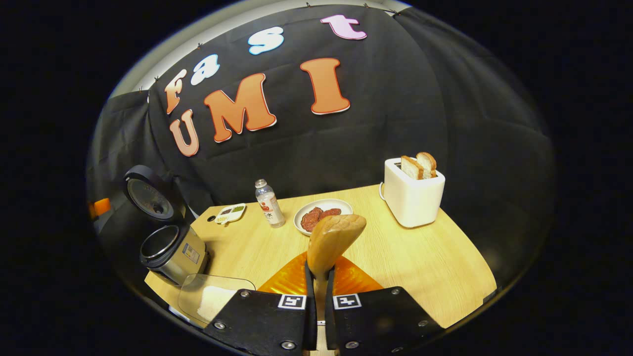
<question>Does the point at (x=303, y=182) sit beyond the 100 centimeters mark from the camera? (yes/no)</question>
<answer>No.</answer>
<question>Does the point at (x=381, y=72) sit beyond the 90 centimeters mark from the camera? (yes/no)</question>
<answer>No.</answer>
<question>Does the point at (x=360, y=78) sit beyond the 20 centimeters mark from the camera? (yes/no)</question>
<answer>Yes.</answer>
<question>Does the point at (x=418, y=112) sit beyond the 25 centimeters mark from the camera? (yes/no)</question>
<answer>Yes.</answer>
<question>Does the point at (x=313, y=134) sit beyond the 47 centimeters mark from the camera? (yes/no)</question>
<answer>Yes.</answer>
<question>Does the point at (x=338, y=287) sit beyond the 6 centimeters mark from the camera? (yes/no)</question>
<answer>Yes.</answer>
